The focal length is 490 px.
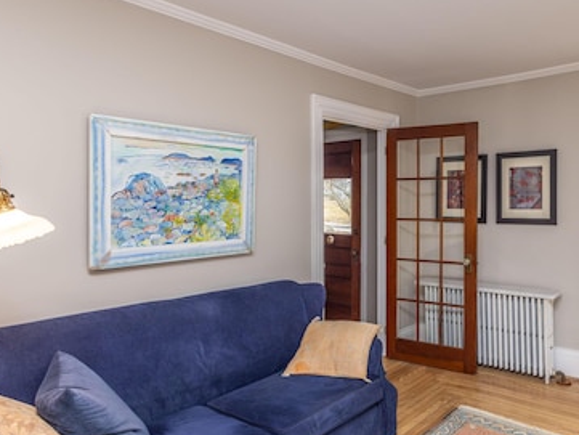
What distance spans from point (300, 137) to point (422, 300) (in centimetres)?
183

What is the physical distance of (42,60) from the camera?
97.6 inches

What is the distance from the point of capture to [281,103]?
3.47 meters

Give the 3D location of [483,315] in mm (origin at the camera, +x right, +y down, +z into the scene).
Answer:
(1638, 827, 3918)

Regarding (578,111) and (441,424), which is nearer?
(441,424)

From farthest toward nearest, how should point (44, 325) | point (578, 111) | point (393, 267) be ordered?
1. point (393, 267)
2. point (578, 111)
3. point (44, 325)

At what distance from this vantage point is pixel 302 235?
11.9ft

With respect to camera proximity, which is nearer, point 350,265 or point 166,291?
point 166,291

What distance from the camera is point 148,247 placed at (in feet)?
9.11

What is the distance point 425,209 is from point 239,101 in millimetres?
1912

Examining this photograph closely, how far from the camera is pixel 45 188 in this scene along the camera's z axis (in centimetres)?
249

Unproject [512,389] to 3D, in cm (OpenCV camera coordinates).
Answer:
(167, 129, 343)

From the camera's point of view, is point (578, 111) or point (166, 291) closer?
point (166, 291)

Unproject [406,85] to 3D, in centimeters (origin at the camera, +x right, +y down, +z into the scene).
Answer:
(109, -121, 443)

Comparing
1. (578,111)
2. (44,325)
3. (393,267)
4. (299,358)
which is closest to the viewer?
(44,325)

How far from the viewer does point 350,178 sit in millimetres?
4993

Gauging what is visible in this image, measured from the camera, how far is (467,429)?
112 inches

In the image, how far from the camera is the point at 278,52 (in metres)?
3.44

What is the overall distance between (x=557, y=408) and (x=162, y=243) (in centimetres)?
273

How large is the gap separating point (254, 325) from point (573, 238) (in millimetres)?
2565

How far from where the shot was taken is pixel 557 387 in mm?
3404

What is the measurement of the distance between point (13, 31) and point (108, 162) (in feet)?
2.16

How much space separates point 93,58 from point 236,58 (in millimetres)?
882
